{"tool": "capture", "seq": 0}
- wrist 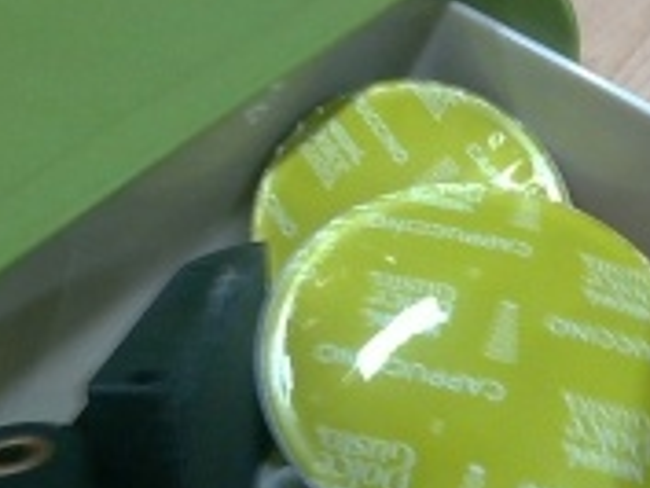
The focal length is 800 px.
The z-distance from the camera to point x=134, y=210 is 12.2 cm.
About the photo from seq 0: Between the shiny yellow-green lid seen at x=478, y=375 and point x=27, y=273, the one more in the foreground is the shiny yellow-green lid seen at x=478, y=375.
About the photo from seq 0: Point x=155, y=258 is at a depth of 13.3 cm.
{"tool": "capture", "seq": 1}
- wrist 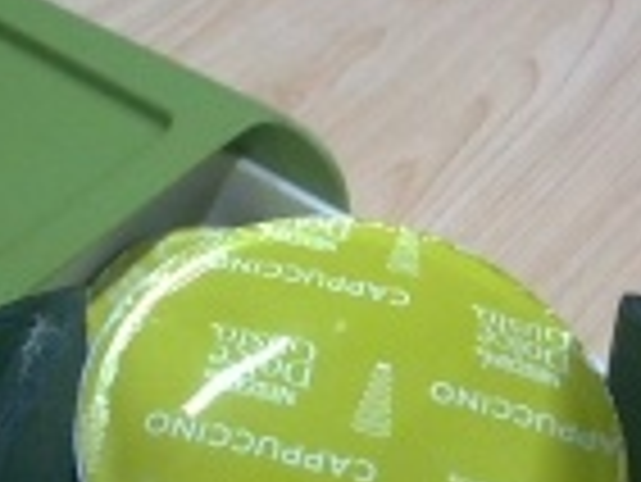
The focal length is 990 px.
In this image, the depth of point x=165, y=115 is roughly 17.8 cm.
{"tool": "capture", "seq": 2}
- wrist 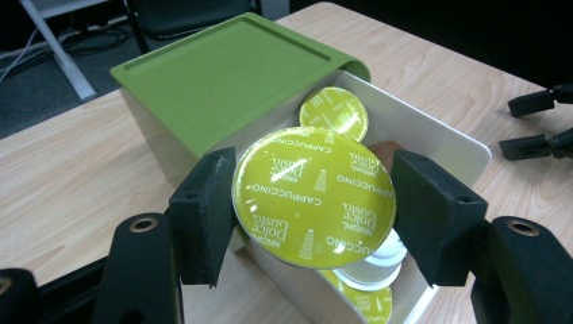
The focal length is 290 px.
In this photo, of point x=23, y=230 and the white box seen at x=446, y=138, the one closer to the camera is the white box seen at x=446, y=138.
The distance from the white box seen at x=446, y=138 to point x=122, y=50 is 189.9 cm.
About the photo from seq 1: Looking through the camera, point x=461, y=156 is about 36.6 cm away.
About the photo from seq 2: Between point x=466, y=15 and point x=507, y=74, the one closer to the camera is point x=507, y=74.
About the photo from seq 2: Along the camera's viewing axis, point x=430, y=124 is 20.0 cm out.
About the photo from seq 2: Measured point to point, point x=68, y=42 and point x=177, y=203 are 218.4 cm apart.
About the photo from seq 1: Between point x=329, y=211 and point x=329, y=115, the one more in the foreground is point x=329, y=211.
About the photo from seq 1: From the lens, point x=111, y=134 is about 17.7 cm away.
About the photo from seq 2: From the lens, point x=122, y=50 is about 165.8 cm away.
